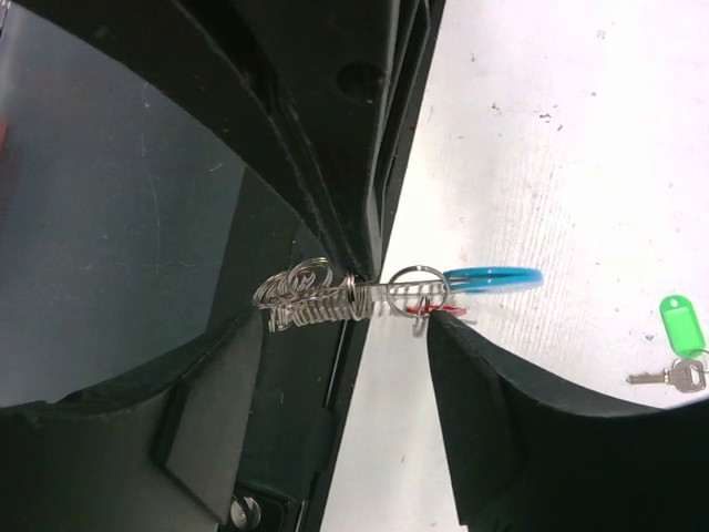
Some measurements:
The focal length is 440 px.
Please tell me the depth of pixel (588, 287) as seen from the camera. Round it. 35cm
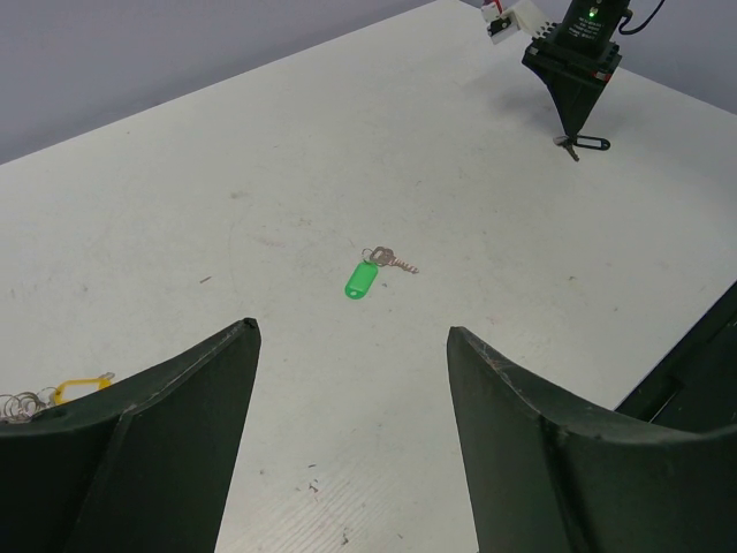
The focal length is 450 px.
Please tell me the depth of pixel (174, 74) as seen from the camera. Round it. 68cm
